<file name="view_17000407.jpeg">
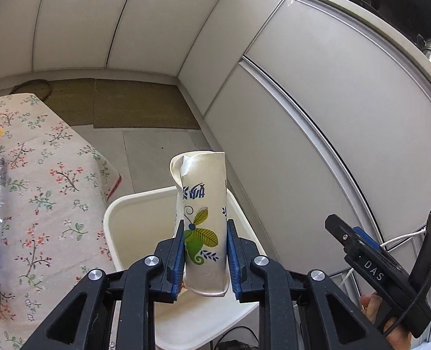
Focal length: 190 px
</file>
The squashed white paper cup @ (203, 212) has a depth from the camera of 9 centimetres.
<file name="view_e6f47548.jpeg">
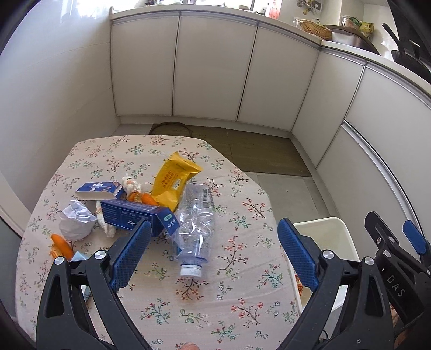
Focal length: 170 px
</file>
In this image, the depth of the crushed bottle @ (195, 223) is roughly 28 centimetres.
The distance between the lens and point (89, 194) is 26 centimetres.
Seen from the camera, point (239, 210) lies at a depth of 34 centimetres.
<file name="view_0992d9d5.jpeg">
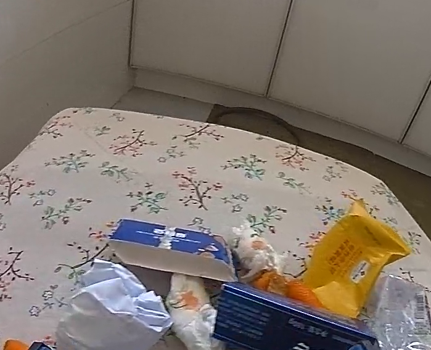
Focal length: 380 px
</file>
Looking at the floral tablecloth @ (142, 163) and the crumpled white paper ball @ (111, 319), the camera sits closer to the crumpled white paper ball.
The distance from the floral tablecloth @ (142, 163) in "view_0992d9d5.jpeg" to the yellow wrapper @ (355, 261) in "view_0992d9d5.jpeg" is 25 centimetres.
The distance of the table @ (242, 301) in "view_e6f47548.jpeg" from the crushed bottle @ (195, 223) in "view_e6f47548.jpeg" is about 16 centimetres.
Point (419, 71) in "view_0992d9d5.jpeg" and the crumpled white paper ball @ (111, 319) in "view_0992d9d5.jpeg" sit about 95 centimetres from each other.
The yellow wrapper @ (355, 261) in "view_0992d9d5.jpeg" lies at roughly 34 centimetres from the camera.
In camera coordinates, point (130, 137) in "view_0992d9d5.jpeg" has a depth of 46 centimetres.
